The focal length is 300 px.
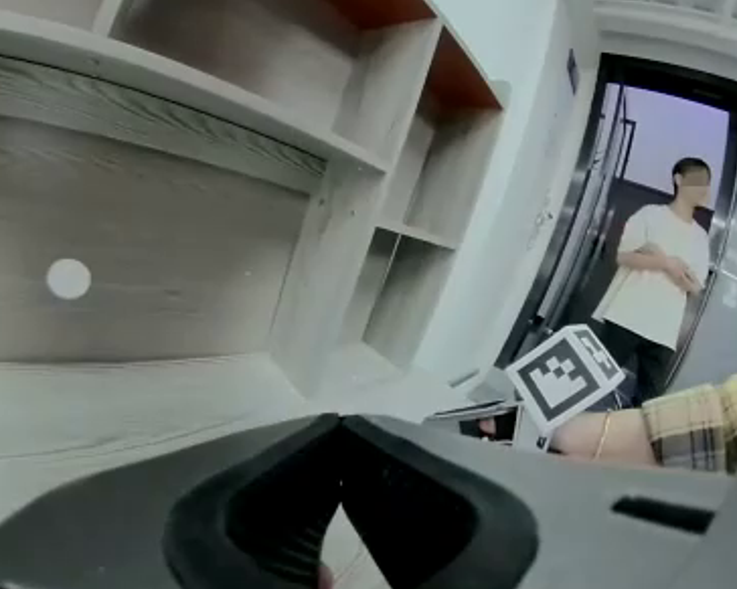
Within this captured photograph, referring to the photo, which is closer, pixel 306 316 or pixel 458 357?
pixel 306 316

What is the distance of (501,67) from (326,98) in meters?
0.606

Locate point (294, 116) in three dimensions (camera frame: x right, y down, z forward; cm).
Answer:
(-6.2, -15.4, 23.3)

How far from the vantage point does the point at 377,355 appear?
0.657 meters

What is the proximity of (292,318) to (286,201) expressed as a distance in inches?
6.94

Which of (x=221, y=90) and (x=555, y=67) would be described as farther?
(x=555, y=67)

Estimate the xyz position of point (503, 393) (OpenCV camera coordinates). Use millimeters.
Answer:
(936, 693, 2018)

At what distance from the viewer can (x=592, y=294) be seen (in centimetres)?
201.8

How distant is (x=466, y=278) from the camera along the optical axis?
1.037 metres

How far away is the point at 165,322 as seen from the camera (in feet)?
1.179

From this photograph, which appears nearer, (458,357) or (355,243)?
(355,243)

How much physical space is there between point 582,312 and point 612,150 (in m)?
1.180

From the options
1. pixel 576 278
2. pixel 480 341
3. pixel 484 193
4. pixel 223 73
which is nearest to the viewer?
pixel 223 73

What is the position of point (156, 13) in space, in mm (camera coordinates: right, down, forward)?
(-210, -285, 192)

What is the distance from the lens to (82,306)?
27.3cm

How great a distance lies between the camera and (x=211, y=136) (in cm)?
28.5

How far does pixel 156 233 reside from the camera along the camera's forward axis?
0.306m

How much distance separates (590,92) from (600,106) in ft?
0.508

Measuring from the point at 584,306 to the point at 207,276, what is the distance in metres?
2.476

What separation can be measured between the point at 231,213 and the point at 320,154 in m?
0.141

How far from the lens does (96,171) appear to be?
0.229 meters

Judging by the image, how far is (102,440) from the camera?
22.4 centimetres

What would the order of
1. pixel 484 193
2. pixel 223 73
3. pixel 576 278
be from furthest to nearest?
pixel 576 278 → pixel 484 193 → pixel 223 73
